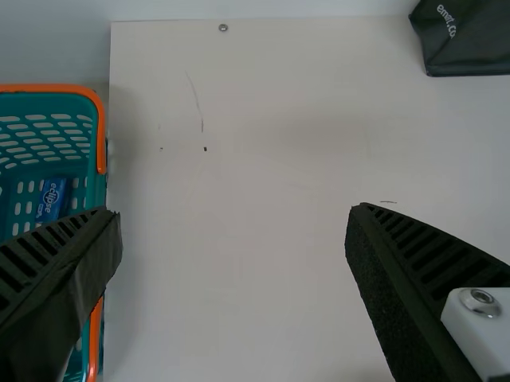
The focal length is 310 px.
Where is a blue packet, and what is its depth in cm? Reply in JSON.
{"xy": [52, 196], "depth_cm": 49.8}
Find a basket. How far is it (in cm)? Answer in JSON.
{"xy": [52, 123], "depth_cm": 43.3}
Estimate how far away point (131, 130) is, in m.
0.420
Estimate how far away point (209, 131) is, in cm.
42.9
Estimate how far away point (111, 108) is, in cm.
42.7
